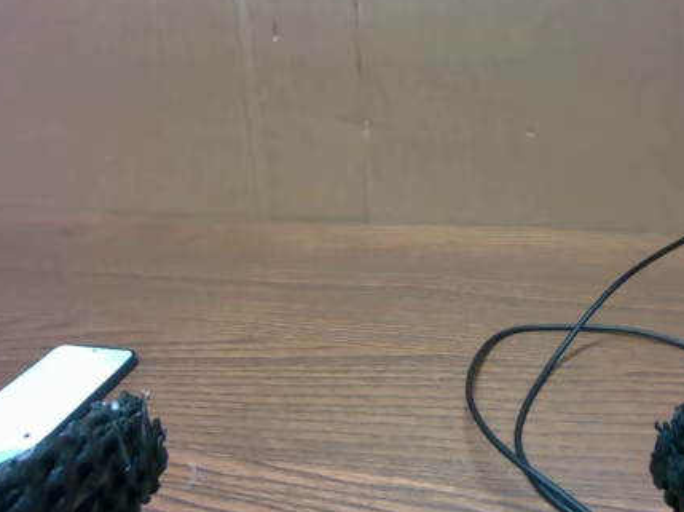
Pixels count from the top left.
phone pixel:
x=18, y=415
